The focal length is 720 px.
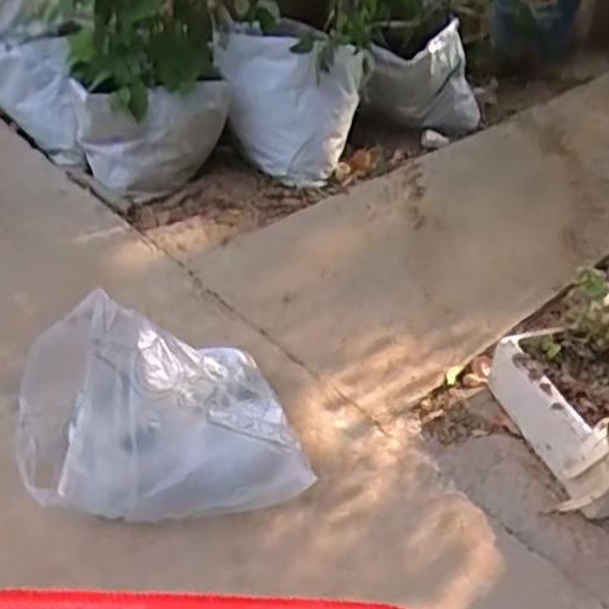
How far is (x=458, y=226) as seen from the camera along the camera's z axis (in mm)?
1590

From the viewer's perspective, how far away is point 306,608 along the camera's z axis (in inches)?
20.28

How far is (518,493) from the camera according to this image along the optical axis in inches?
41.30

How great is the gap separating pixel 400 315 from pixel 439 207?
430 millimetres

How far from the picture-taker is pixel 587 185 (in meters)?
1.770

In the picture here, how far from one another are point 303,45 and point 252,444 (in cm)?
104.3

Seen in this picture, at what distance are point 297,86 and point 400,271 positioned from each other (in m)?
0.521

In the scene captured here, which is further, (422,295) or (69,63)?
(69,63)

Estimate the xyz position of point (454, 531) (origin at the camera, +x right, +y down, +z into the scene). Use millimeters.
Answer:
(206, 311, 981)

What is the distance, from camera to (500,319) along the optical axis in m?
1.338

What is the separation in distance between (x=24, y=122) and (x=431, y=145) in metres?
1.184

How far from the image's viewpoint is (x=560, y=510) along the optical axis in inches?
40.34

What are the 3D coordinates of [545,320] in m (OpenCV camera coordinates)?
(0.463, 0.031, 1.373)

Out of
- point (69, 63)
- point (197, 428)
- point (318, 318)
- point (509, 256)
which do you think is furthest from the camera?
point (69, 63)

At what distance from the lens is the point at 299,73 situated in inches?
63.10

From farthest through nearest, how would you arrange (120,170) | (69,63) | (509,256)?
(69,63), (120,170), (509,256)

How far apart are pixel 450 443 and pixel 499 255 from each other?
1.754 feet

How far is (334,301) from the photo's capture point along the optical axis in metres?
1.372

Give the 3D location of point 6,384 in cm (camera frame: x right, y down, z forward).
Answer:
(-48.1, 13.0, 115.9)

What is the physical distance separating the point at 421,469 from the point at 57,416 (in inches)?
21.33

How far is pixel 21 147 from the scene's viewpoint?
7.135 ft

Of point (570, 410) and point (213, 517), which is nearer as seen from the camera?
point (213, 517)

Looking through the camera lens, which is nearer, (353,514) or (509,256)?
(353,514)
